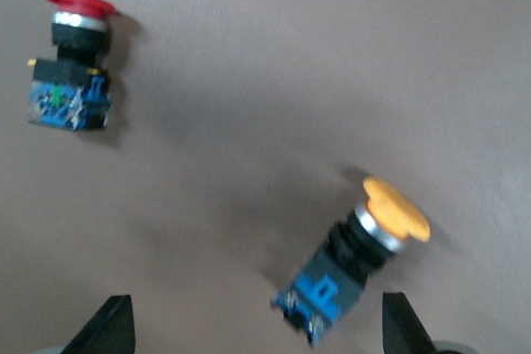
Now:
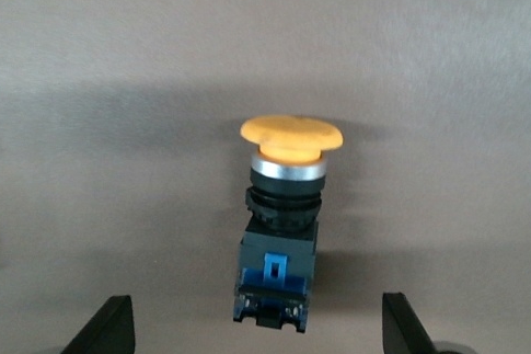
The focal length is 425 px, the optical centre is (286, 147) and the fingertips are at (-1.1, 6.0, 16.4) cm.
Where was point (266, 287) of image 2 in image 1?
[309, 298]
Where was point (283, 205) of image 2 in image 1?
[359, 251]
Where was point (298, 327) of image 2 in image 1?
[310, 342]
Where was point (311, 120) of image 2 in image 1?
[413, 206]
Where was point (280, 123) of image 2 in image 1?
[393, 195]
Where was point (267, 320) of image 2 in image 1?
[290, 323]
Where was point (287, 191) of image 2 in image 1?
[368, 244]
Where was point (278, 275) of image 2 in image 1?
[323, 296]
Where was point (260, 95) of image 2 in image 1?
[386, 164]
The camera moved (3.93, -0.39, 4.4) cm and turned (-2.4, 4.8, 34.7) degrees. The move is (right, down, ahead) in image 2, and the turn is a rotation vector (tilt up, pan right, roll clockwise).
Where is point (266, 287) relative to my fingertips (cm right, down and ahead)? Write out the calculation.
Match in image 1: (309, 298)
Lens distortion: small
Corrected for the turn = (309, 298) rotated by (2.4, -4.8, -34.7) degrees = (350, 249)
Shift in x = 350 - 266 = 84 px
Pixels from centre = 350 - 286 = 64 px
Depth = (focal length * move right - pixels from centre * move ahead) / shift = (425 * 3.93 - 64 * 4.4) / 84 = (1670.25 - 281.6) / 84 = 1388.65 / 84 = 16.5 cm
Right of the camera = (x - centre x) * depth / focal length = (266 - 286) * 16.5 / 425 = -0.8 cm
Down from the camera = (y - centre y) * depth / focal length = (287 - 147) * 16.5 / 425 = 5.4 cm
Offset = (right, down, depth) - fingertips = (-0.8, 5.4, 16.5) - (-1.1, 6.0, 16.4) = (0.3, -0.6, 0.1) cm
Would closing now pinch that exact spot? yes
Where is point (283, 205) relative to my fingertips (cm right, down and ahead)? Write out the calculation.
Match in image 1: (359, 251)
Lens distortion: small
Corrected for the turn = (359, 251) rotated by (2.4, -4.8, -34.7) degrees = (364, 184)
Shift in x = 364 - 283 = 81 px
Pixels from centre = 364 - 286 = 78 px
Depth = (focal length * move right - pixels from centre * move ahead) / shift = (425 * 3.93 - 78 * 4.4) / 81 = (1670.25 - 343.2) / 81 = 1327.05 / 81 = 16.4 cm
Right of the camera = (x - centre x) * depth / focal length = (283 - 286) * 16.4 / 425 = -0.1 cm
Down from the camera = (y - centre y) * depth / focal length = (205 - 147) * 16.4 / 425 = 2.2 cm
Offset = (right, down, depth) - fingertips = (-0.1, 2.2, 16.4) - (-1.1, 6.0, 16.4) = (1.0, -3.8, 0.0) cm
Would closing now pinch that exact spot? no
